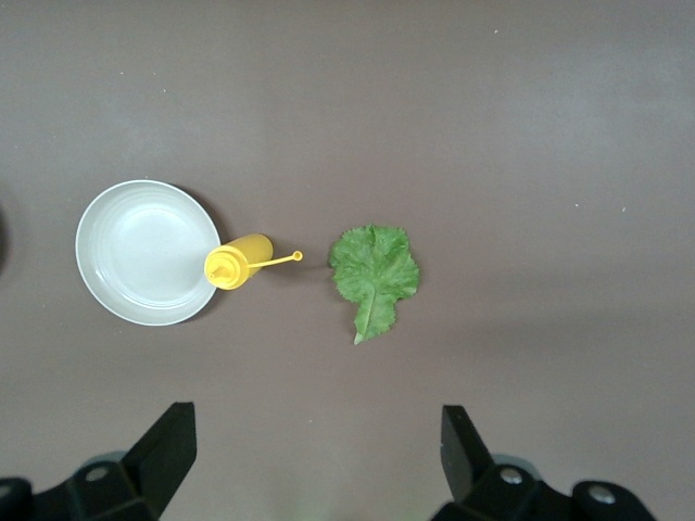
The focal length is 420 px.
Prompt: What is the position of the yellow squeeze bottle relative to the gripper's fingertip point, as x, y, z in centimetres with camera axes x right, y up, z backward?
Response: [-10.6, 6.1, -26.4]

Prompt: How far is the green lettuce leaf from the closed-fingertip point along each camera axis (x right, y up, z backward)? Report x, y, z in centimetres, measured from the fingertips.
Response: [4.7, 4.7, -40.6]

